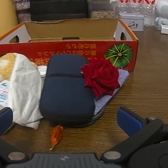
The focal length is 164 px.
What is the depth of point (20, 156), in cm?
5.4
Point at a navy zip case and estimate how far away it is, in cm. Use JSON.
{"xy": [65, 90], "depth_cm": 21.8}
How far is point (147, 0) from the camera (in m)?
0.571
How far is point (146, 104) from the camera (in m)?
0.243
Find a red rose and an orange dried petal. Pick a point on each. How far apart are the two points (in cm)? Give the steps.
Red rose: pixel (100, 77), depth ≈ 21.9 cm
Orange dried petal: pixel (56, 134), depth ≈ 19.8 cm
Offset across the image ≈ 9.4 cm
Depth offset = 21.9 − 19.8 = 2.1 cm
Distance = √(offset across the image² + depth offset²) = √(9.4² + 2.1²) = 9.6 cm
